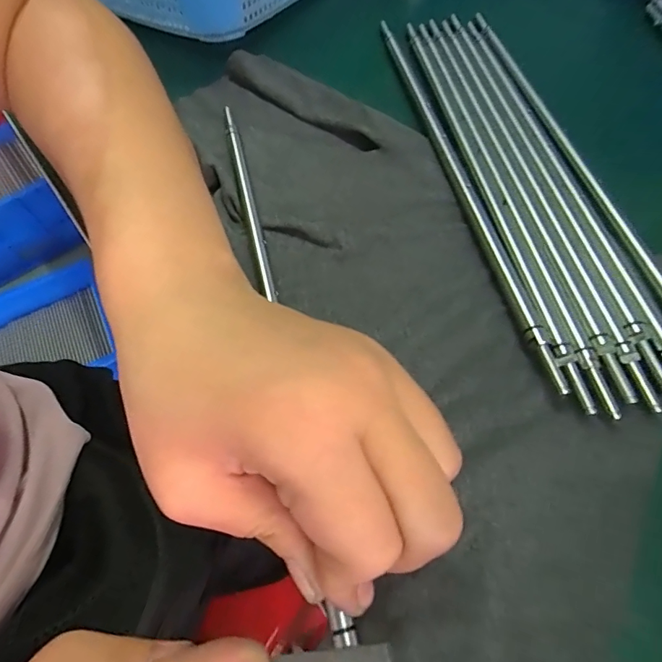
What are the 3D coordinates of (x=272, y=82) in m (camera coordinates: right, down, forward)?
(-0.035, -0.151, 0.261)

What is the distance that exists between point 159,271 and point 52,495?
0.202 meters

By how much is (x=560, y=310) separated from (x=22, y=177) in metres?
1.316

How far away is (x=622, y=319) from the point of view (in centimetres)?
16.9

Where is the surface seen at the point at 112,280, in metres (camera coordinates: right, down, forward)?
(-0.071, -0.017, 0.139)

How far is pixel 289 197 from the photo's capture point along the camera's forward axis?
0.220 meters

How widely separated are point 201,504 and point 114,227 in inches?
3.77

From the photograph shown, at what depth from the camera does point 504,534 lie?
13.8 cm

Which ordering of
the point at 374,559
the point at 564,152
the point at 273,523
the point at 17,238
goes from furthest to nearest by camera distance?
the point at 17,238 → the point at 564,152 → the point at 273,523 → the point at 374,559

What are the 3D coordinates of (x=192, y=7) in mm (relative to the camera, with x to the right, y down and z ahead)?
(-88, -207, 274)

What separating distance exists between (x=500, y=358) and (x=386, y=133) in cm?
13.5

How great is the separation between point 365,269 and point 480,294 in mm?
51

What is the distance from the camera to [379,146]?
22.7cm

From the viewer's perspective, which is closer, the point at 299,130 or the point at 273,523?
the point at 273,523

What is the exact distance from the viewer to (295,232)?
20.6cm

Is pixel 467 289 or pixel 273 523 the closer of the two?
pixel 273 523

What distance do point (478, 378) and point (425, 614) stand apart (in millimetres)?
80

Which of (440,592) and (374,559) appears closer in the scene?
(374,559)

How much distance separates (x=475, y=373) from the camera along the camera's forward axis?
0.163 metres

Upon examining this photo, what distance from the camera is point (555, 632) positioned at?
0.409 ft

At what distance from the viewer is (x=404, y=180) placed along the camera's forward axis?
0.217 meters

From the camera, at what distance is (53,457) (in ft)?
0.887

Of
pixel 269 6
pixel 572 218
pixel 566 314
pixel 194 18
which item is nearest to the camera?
pixel 566 314
